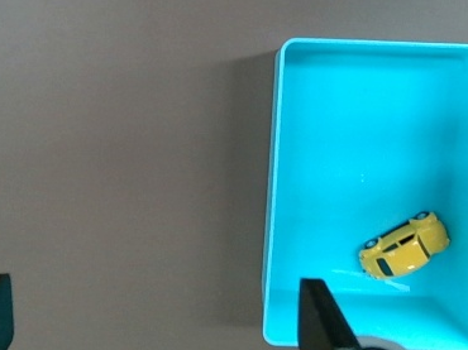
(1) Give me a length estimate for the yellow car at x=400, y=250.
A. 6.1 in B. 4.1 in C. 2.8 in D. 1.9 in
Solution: B. 4.1 in
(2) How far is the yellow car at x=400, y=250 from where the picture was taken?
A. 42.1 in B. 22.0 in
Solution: B. 22.0 in
